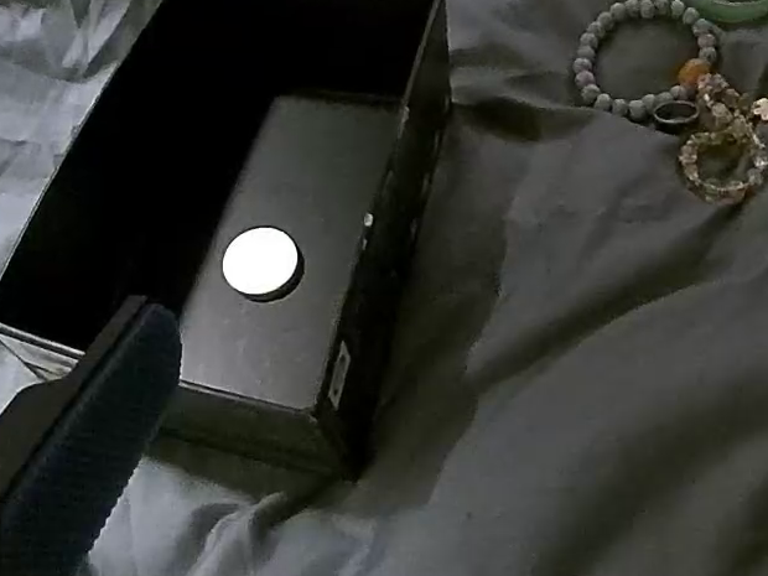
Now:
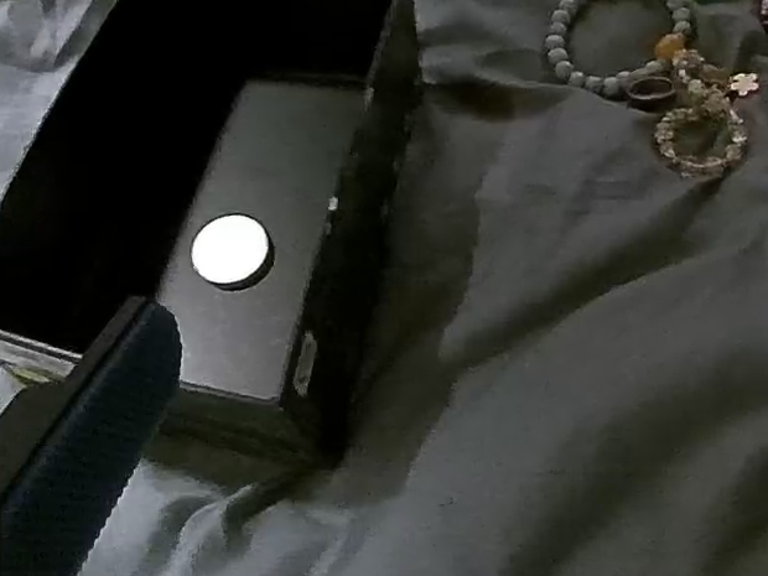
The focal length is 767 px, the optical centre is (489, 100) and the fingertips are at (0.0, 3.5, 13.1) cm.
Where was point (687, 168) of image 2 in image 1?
[709, 192]
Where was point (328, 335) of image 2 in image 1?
[358, 349]
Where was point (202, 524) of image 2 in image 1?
[227, 531]
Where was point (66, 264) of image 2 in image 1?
[98, 272]
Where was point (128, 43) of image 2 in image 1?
[160, 57]
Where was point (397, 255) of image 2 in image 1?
[423, 273]
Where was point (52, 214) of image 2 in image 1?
[84, 224]
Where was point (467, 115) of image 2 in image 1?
[496, 136]
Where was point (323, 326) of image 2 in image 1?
[354, 341]
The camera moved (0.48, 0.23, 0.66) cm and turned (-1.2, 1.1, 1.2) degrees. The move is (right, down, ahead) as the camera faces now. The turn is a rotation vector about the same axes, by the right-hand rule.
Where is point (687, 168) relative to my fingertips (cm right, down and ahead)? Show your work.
In image 1: (709, 192)
Lens distortion: small
Without the rotation = (709, 192) rotated by (1.2, -1.1, -1.2) degrees = (694, 171)
Parallax in x = 694 - 687 = 7 px, too small to triangulate
Depth ~ 28.3 cm
Right of the camera ~ 7.5 cm
Down from the camera ~ 2.6 cm
From the fingertips = (right, down, depth) - fingertips = (7.5, 2.6, 28.3) - (0.0, 3.5, 13.1) = (7.5, -0.9, 15.2) cm
Between the fingers? no
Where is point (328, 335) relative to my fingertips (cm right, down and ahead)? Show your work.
In image 1: (358, 349)
Lens distortion: small
Without the rotation = (358, 349) rotated by (1.2, -1.1, -1.2) degrees = (349, 335)
Parallax in x = 349 - 328 = 21 px
Pixels from centre = 349 - 489 = -140 px
Depth = (focal length * move right - pixels from centre * move ahead) / parallax = (767 * 0.48 - (-140) * 0.66) / 21 = (368.16 - (-92.4)) / 21 = 460.56 / 21 = 21.9 cm
Right of the camera ~ -4.8 cm
Down from the camera ~ 7.0 cm
From the fingertips = (right, down, depth) - fingertips = (-4.8, 7.0, 21.9) - (0.0, 3.5, 13.1) = (-4.8, 3.5, 8.8) cm
Between the fingers? no
